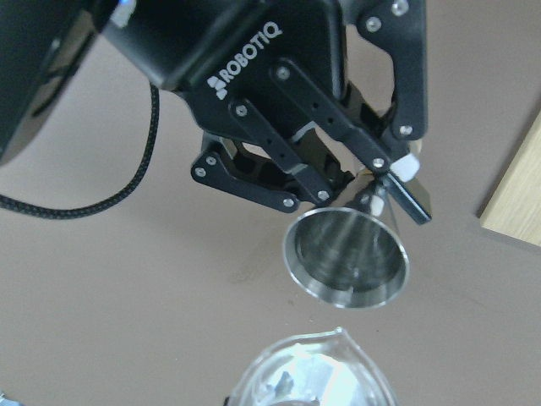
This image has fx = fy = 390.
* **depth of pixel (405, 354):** 0.58 meters
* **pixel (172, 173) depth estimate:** 0.57 meters
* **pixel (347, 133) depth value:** 0.16 meters
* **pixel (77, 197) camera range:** 0.66 meters
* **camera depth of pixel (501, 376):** 0.54 meters
